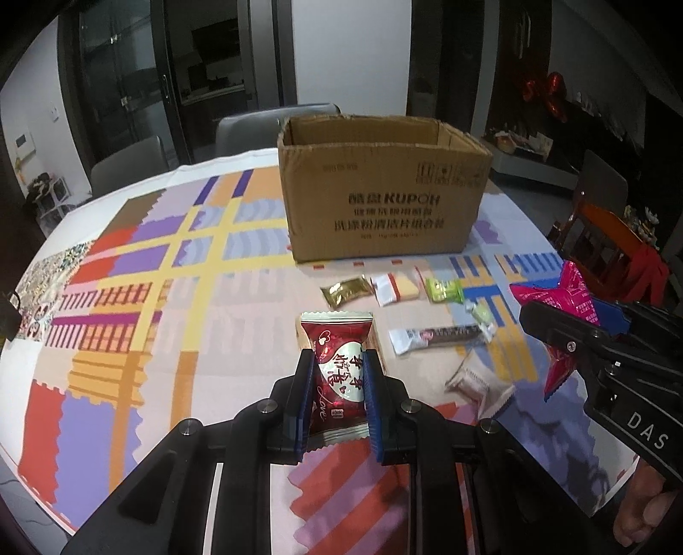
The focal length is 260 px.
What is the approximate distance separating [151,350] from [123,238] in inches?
12.84

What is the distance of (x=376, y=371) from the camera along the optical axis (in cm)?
10.0

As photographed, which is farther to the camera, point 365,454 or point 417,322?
point 417,322

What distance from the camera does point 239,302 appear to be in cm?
29.1

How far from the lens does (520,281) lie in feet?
1.005

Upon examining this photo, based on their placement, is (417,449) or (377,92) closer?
(417,449)

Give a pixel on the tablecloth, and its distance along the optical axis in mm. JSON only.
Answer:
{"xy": [128, 299], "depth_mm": 296}

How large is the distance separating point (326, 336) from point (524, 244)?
0.408 metres

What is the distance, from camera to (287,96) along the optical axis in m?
1.064

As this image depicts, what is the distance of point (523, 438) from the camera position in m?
0.177

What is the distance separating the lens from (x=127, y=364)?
0.231 metres

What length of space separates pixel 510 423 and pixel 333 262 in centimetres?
27.7

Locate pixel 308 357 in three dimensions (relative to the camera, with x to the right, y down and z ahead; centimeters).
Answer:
(-1.3, 2.9, 10.9)

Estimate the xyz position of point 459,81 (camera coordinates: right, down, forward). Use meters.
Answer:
(1.369, -2.355, 2.023)

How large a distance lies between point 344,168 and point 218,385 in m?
0.242

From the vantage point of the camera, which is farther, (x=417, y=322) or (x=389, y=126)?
(x=389, y=126)

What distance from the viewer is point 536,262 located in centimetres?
32.9

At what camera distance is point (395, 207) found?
271mm
